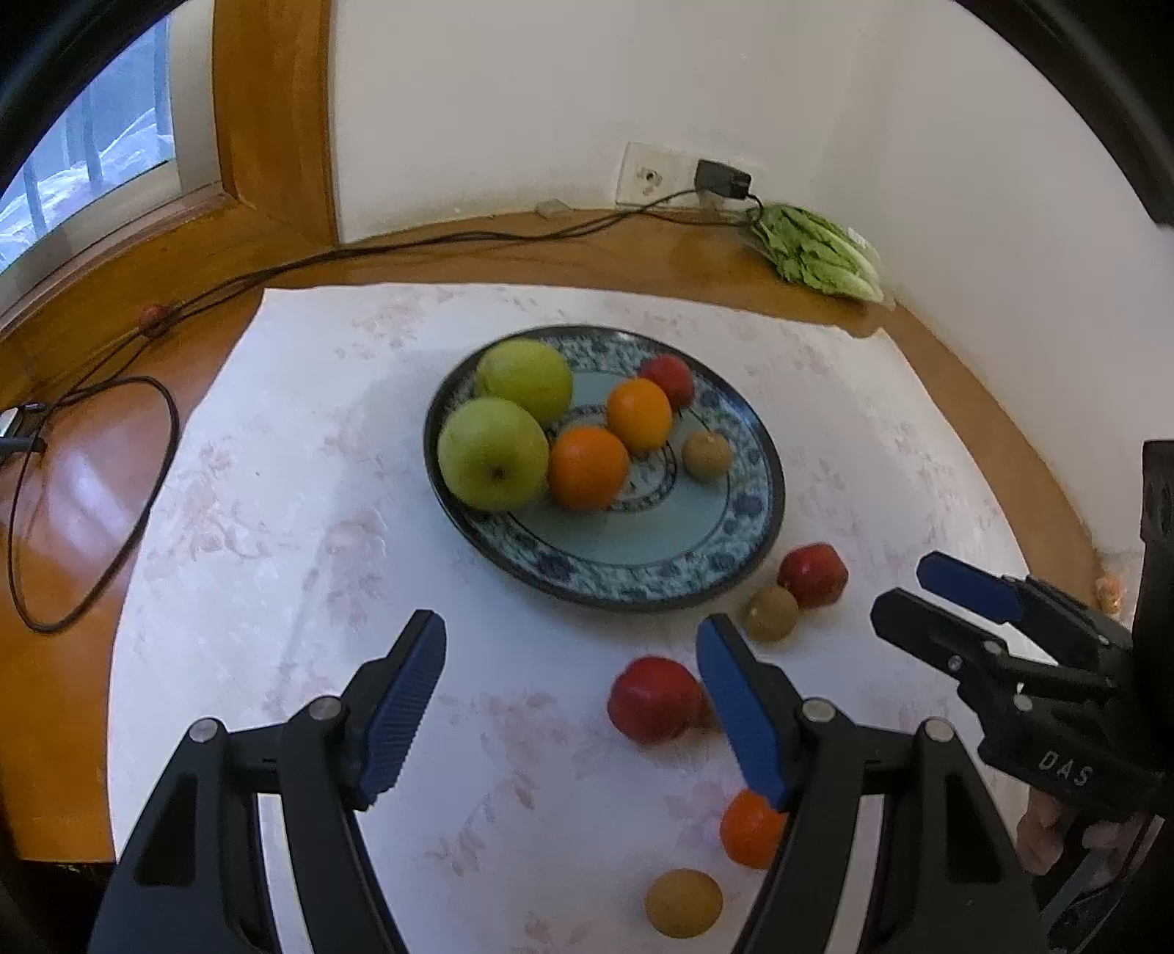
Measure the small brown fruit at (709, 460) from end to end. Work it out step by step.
True size ≈ 2.5 cm
Endpoints: (695, 433), (718, 478)
Apparent size = sqrt((718 - 695)^2 + (478 - 433)^2) = 51 px
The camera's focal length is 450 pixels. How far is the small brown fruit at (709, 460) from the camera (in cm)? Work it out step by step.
Depth = focal length * true size / apparent size = 450 * 2.5 / 51 = 22.1 cm
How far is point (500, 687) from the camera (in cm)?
15.2
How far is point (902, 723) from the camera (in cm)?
16.1
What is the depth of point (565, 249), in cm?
38.0
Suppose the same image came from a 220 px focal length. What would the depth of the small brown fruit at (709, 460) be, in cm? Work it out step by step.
Depth = focal length * true size / apparent size = 220 * 2.5 / 51 = 10.8 cm
